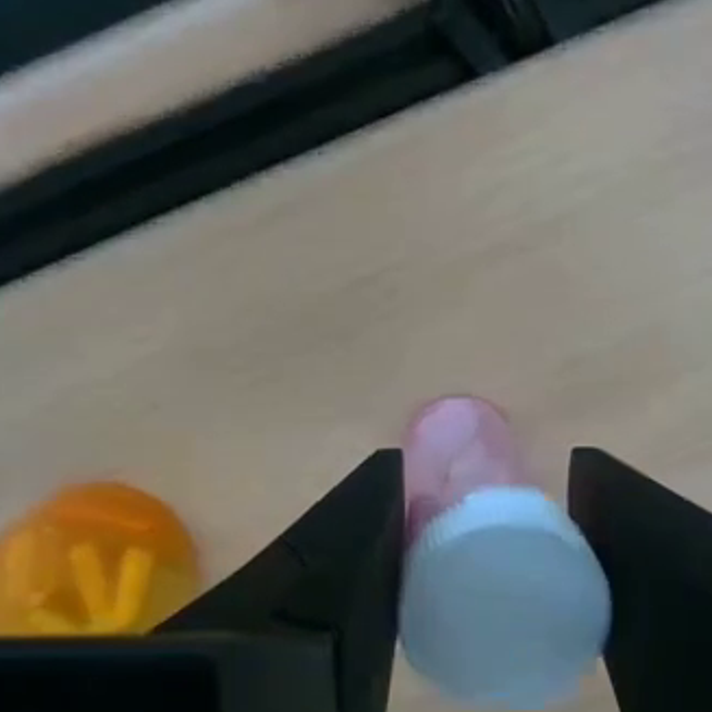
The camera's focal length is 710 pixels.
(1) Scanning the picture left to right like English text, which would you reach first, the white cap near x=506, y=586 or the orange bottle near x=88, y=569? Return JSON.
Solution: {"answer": "the orange bottle"}
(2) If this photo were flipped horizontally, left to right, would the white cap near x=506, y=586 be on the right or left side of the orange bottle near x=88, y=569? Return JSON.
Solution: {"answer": "left"}
